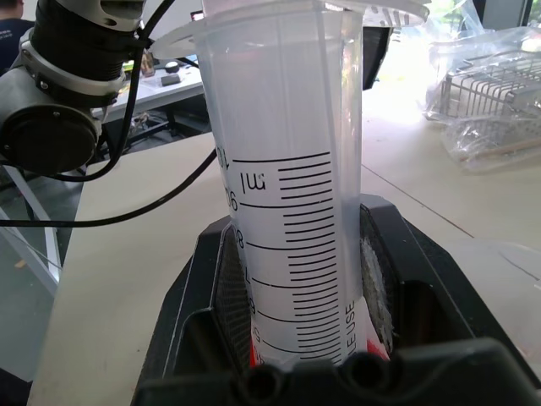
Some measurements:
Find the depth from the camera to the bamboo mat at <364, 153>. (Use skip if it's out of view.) skip
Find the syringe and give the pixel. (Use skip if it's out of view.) <292, 220>
